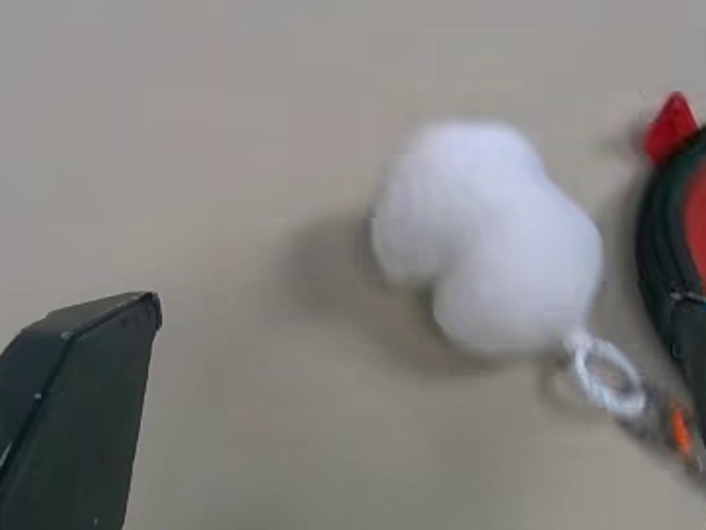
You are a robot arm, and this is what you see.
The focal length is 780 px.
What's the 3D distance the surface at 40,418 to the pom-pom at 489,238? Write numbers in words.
One hundred forty-six millimetres
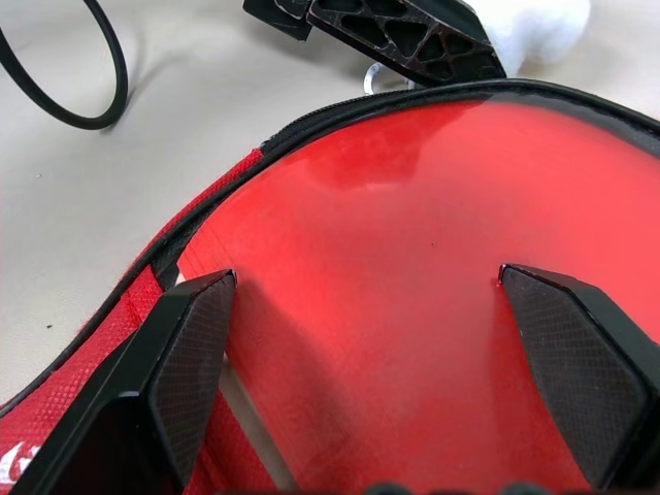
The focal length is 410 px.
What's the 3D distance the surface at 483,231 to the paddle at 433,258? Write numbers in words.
Sixteen millimetres
